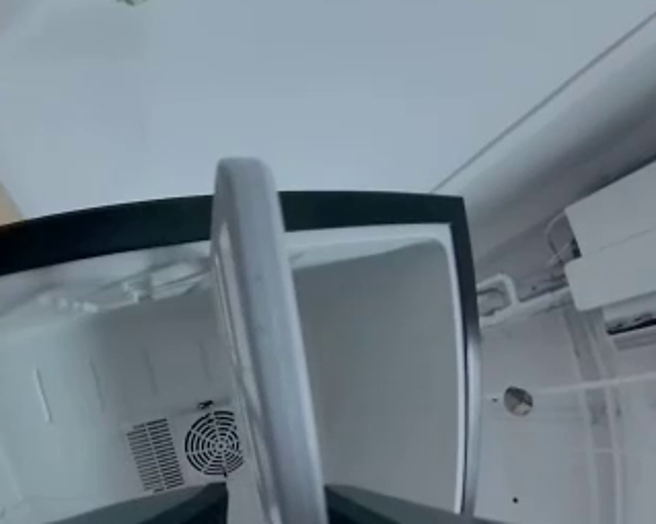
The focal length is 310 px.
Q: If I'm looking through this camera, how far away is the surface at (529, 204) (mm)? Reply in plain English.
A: Estimated at 1888 millimeters.
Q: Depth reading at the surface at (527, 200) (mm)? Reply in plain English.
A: Somewhere near 1839 millimeters.
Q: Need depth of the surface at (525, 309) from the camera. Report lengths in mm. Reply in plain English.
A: Looks like 1666 millimeters.
